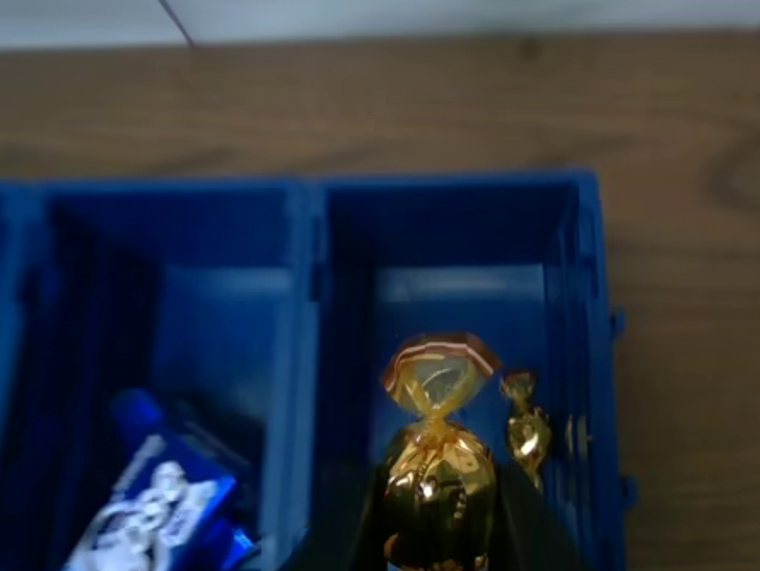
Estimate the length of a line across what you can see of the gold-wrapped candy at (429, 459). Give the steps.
True span: about 1.7 cm
Opposite edges: (387, 459), (493, 460)
Span in the image = sqrt((493 - 387)^2 + (460 - 459)^2) = 106 px
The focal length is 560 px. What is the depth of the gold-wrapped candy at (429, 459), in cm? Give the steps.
Distance from the camera = focal length * true span / span in the image = 560 * 1.7 / 106 = 9.0 cm
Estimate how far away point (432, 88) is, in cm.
29.7
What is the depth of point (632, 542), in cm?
23.7
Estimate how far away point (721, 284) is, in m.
0.266
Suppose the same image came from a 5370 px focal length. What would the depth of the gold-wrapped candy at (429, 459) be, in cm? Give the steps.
Distance from the camera = focal length * true span / span in the image = 5370 * 1.7 / 106 = 86.1 cm
